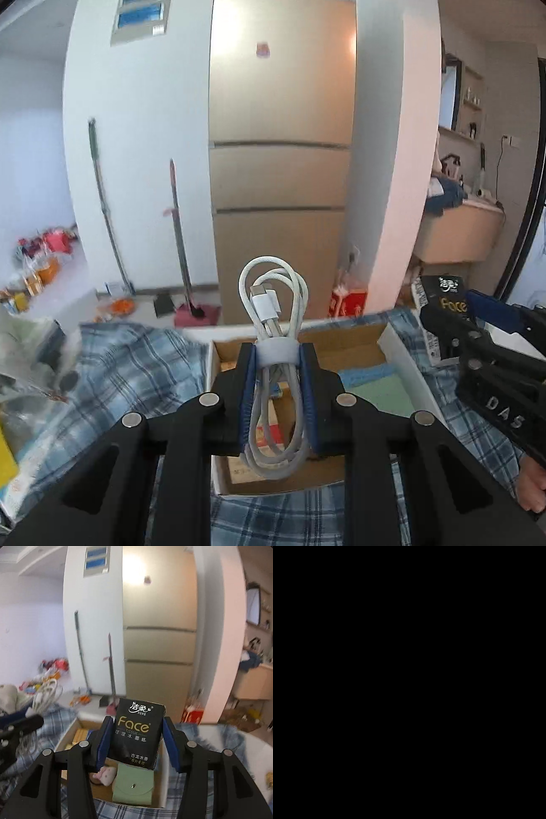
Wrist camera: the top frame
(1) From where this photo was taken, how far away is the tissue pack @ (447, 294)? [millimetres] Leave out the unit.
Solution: 149
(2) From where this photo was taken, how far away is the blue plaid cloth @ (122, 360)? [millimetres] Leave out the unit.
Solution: 270
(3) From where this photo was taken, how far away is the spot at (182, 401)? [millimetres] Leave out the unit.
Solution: 257
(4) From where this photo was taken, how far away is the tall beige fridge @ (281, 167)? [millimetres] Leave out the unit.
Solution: 854
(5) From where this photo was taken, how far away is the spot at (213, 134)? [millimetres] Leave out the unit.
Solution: 756
